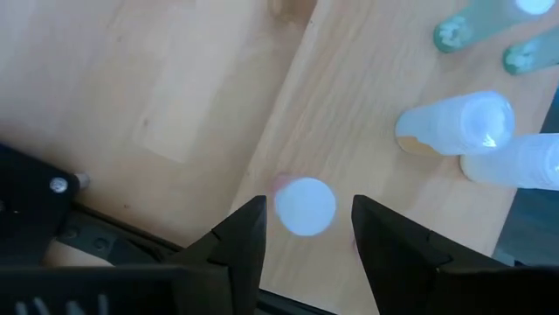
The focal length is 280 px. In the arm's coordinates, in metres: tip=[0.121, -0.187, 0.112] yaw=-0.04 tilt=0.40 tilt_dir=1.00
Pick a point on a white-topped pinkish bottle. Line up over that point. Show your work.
White-topped pinkish bottle: at (304, 207)
Going straight down, the gripper lands at: (297, 203)
Offset right in the image ≈ 0.003 m
Offset up in the image ≈ -0.003 m
Image right, in the arm's axes = (cos(yaw), sin(yaw)) = (cos(-0.04), sin(-0.04)) = (0.999, -0.040)
Image up, in the arm's axes = (-sin(yaw), cos(yaw)) = (0.040, 0.999)
Move = offset right × image right + offset up × image up = 0.003 × (0.999, -0.040) + (-0.003) × (0.040, 0.999) = (0.003, -0.003) m
Target = tip + move = (0.121, -0.187) + (0.003, -0.003) = (0.124, -0.190) m
Length of the move = √(0.003² + (-0.003)²) = 0.004 m
Lined up before moving (within 0.02 m)? 0.004 < 0.02, so yes
